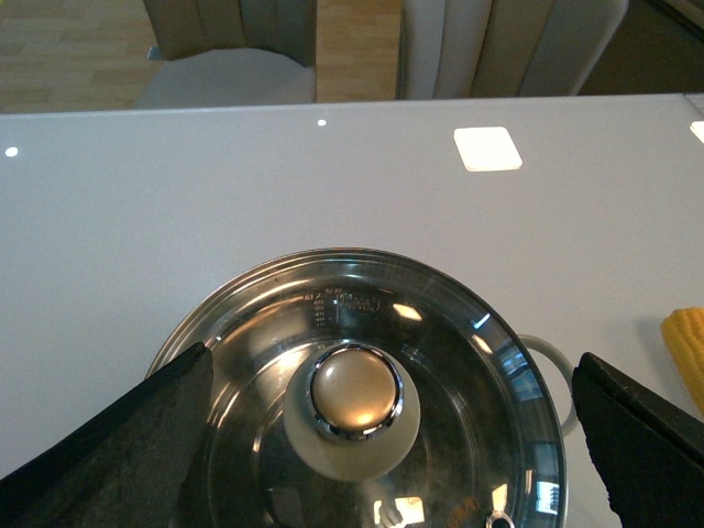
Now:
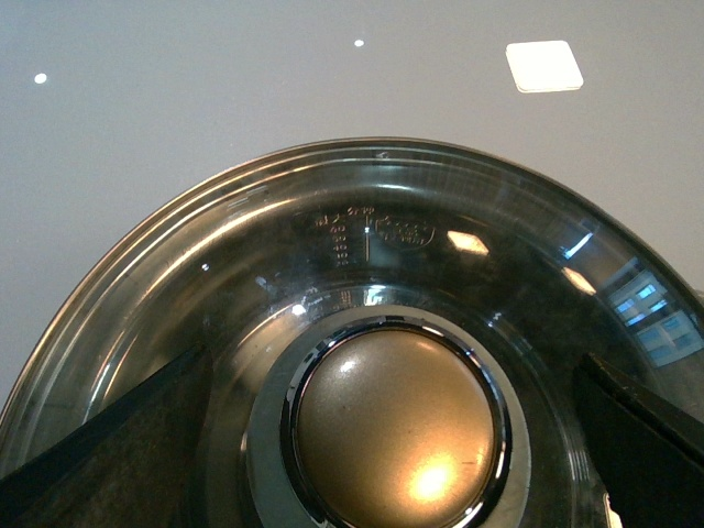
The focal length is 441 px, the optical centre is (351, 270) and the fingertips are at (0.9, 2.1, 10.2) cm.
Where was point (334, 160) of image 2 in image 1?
[317, 260]
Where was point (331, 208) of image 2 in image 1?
[315, 289]
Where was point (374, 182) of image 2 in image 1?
[342, 273]
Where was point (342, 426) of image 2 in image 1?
[332, 388]
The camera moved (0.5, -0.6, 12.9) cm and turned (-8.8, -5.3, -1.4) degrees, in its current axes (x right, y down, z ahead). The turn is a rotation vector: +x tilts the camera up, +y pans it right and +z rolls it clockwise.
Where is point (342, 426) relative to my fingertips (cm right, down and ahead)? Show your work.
Same point in image 1: (332, 388)
Lens distortion: small
Without the rotation = (332, 388) rotated by (8.8, 5.3, 1.4) degrees = (371, 318)
Parallax in y = 318 - 426 = -108 px
Pixels from centre = 318 - 270 = 48 px
Depth = (focal length · move down - pixels from centre · move ahead) / parallax = (441 · (-0.6) - 48 · 12.9) / (-108) = (-264.6 - 619.2) / (-108) = -883.8 / (-108) = 8.2 cm
Right of the camera = (x - centre x) · depth / focal length = (342 - 351) · 8.2 / 441 = -0.2 cm
Down from the camera = (y - centre y) · depth / focal length = (426 - 270) · 8.2 / 441 = 2.9 cm
From the fingertips = (right, down, depth) - fingertips = (-0.2, 2.9, 8.2) - (0.9, 2.1, 10.2) = (-1.1, 0.8, -2.0) cm
Would the fingertips close on that exact spot? yes
